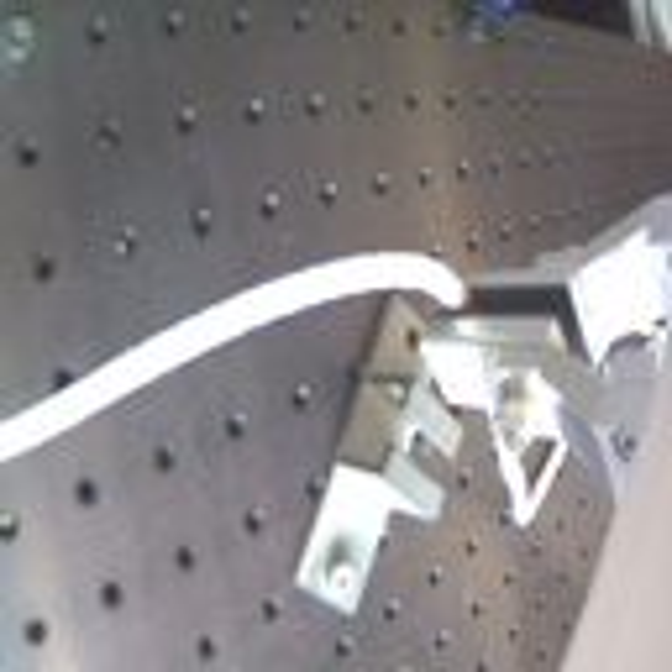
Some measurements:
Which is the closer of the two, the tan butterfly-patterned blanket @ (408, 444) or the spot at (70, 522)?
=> not found
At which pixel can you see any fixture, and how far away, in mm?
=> (391, 469), 176 mm
